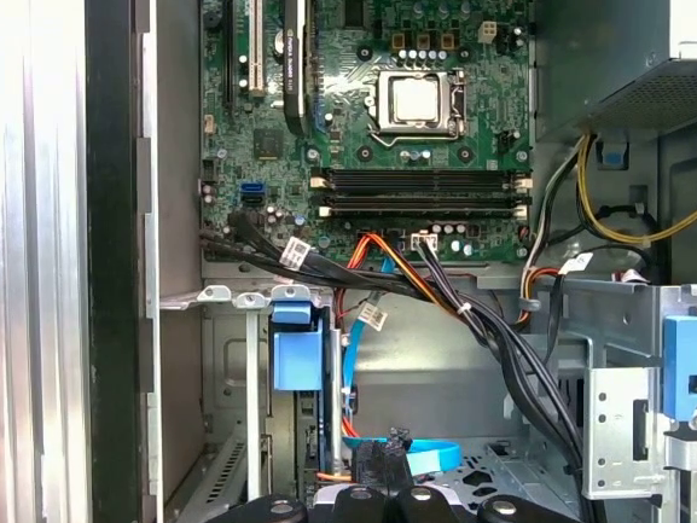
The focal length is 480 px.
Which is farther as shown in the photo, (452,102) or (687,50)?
(452,102)

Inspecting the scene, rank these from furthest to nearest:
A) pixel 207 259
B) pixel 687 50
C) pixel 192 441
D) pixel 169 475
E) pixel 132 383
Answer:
pixel 207 259, pixel 192 441, pixel 169 475, pixel 687 50, pixel 132 383

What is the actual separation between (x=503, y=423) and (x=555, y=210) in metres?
0.173

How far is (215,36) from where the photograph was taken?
35.4 centimetres

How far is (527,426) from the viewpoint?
1.236 ft

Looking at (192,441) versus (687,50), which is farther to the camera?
(192,441)

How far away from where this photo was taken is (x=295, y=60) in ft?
0.941

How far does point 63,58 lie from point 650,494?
47.1 centimetres

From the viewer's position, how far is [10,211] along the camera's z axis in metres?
0.365

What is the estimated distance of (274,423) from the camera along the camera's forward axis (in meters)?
0.219

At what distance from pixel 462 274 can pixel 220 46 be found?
248 millimetres

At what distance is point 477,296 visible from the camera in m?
0.371

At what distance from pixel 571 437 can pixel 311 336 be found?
15.3 centimetres

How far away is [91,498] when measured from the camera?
19.5 centimetres

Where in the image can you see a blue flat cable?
(434, 458)

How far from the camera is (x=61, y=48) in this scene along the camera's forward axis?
14.47 inches

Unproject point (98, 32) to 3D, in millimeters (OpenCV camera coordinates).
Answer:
(-101, -93, 195)

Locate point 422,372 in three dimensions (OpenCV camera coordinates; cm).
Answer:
(5.8, 8.8, 37.6)
